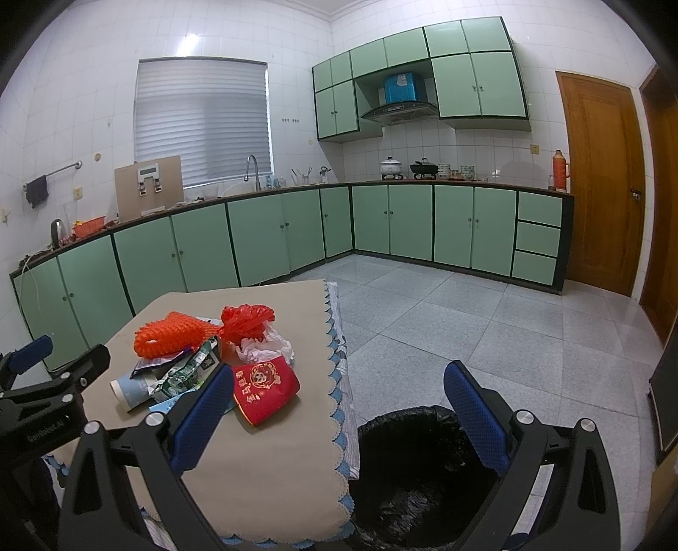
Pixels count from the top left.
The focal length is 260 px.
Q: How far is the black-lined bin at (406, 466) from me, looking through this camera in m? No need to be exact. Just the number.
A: 0.5
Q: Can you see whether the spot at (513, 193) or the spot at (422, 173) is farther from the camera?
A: spot at (422, 173)
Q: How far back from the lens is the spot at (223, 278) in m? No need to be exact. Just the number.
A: 1.8
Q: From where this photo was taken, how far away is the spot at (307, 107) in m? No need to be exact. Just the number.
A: 2.6
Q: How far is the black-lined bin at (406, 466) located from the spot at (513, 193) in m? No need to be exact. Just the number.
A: 1.9
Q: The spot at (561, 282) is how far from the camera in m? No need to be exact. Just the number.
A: 1.5
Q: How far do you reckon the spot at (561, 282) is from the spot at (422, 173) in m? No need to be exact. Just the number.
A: 1.6
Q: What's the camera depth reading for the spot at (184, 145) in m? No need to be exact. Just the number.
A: 1.7
